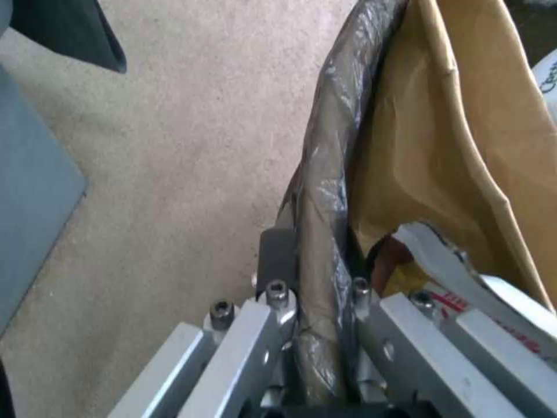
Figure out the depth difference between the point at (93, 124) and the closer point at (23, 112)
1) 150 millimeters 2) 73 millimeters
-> 1) 150 millimeters
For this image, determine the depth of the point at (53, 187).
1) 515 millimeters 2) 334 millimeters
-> 2) 334 millimeters
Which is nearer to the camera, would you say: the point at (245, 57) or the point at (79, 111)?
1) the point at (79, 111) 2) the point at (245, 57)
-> 1) the point at (79, 111)
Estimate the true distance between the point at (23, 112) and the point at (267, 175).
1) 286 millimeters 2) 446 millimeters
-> 1) 286 millimeters
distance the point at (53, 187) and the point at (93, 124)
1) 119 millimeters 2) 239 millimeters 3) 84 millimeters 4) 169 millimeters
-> 1) 119 millimeters
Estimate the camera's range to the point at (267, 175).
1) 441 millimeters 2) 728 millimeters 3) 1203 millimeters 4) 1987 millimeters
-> 1) 441 millimeters
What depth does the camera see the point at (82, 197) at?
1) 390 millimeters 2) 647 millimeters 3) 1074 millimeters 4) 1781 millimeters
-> 1) 390 millimeters
